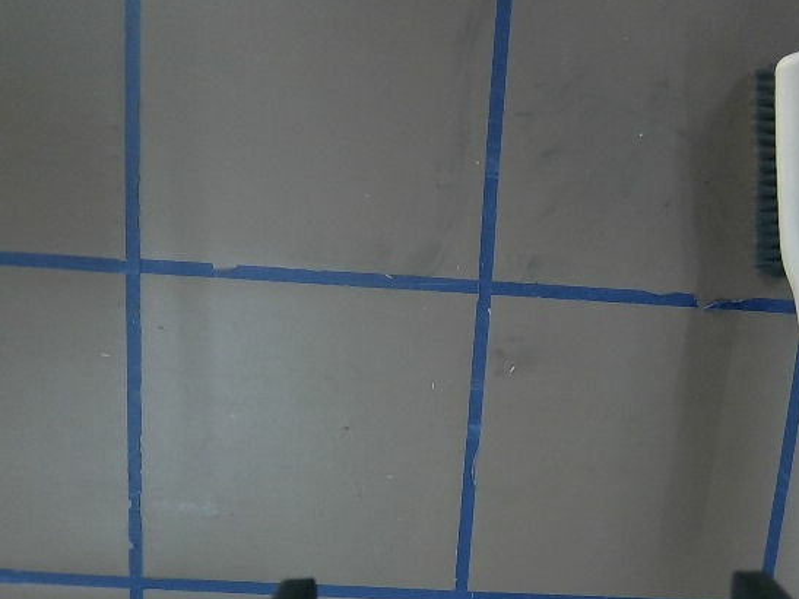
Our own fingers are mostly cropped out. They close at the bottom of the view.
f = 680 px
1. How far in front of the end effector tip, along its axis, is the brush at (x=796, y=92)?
about 0.281 meters
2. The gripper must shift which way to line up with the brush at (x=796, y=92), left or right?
right
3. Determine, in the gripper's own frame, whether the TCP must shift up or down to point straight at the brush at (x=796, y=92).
up
